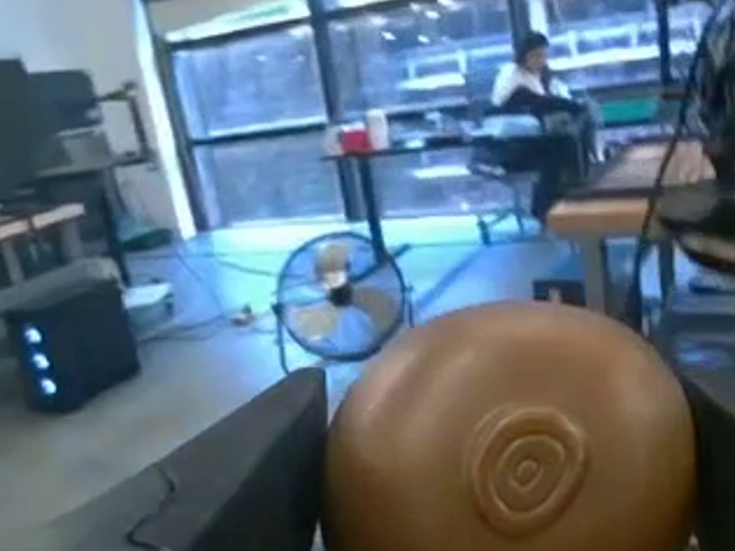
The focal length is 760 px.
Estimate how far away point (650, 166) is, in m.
2.186
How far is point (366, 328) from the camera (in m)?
3.266
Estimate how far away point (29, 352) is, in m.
3.278
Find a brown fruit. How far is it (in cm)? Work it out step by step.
Pixel: (512, 468)
Edge pixels: (326, 488), (694, 488)
Size in the image = 694 - 326 = 368 px
True size ≈ 4.4 cm
Depth = focal length × true size / size in the image = 760 × 4.4 / 368 = 9.1 cm
